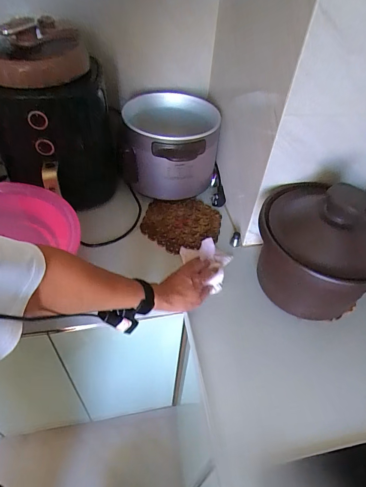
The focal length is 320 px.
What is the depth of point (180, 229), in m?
0.815
